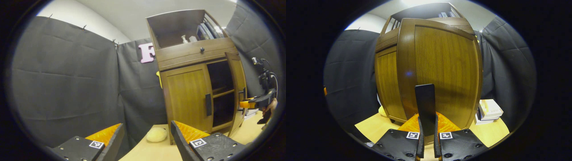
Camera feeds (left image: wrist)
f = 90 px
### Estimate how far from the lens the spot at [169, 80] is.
It's roughly 31.7 cm from the lens.

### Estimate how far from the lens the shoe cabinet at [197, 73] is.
It's roughly 27.6 cm from the lens.

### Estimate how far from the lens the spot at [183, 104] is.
It's roughly 28.7 cm from the lens.

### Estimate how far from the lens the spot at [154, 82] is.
It's roughly 90.7 cm from the lens.

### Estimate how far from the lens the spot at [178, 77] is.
It's roughly 30.4 cm from the lens.

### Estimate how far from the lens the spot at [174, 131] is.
It's roughly 11.9 cm from the lens.

